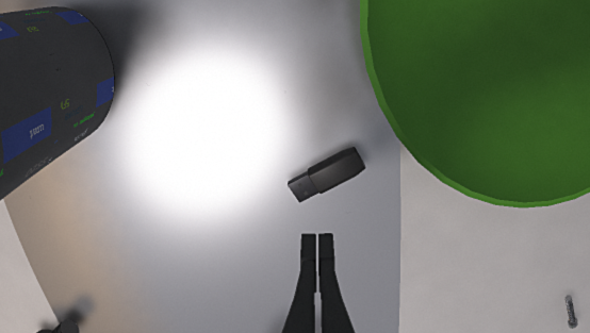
Operator: Range to the bolt near (571, 313)? Roughly is fine. Tell me briefly.
Robot: The depth is 24 cm.
Operator: Depth of the bowl near (525, 31) from the viewer? Roughly is fine. Tell me briefly.
Robot: 17 cm.
Operator: I want to know how far the plug near (327, 175) is from the camera. Roughly is fine. Tell me briefly.
Robot: Maybe 20 cm.
Operator: Kindly provide the distance between the bowl near (525, 31) and pixel (314, 111). Roughly is fine. Tell me briefly.
Robot: I get 11 cm.
